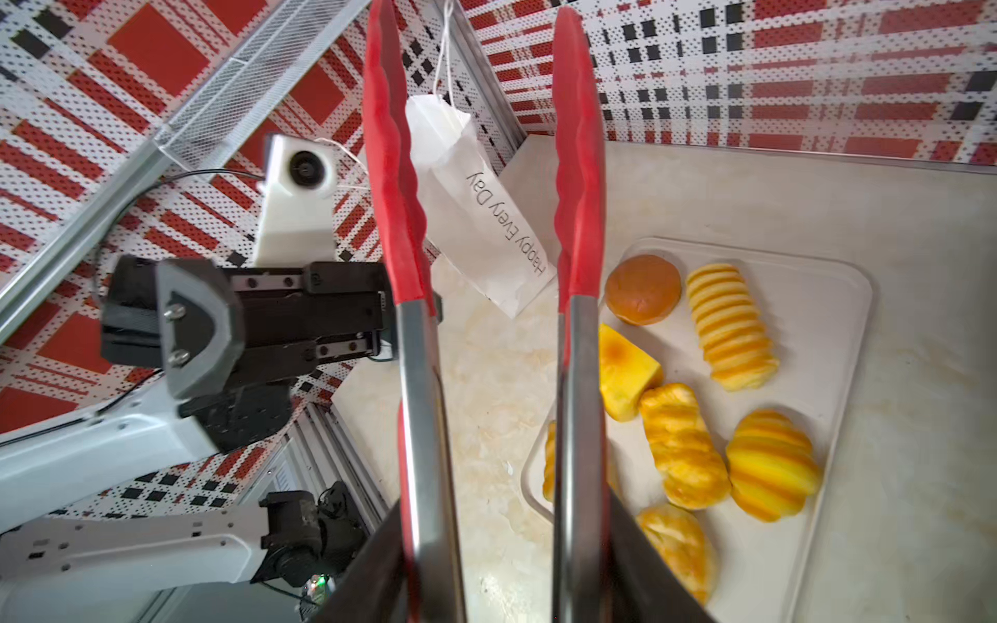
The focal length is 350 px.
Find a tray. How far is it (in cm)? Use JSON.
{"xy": [811, 295], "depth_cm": 39.5}
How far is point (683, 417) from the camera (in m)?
0.358
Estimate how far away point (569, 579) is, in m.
0.065
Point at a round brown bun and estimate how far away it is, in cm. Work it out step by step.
Location: (645, 280)
Edge pixels: (618, 264), (668, 313)
Apparent size = sqrt((668 - 618)**2 + (313 - 264)**2) = 70 px
Physical size ~ 8.7 cm
Depth = focal length * physical size / apparent size = 350 * 8.7 / 70 = 43.5 cm
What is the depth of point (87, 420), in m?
0.255
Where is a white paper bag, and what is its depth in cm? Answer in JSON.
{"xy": [479, 230], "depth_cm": 46.4}
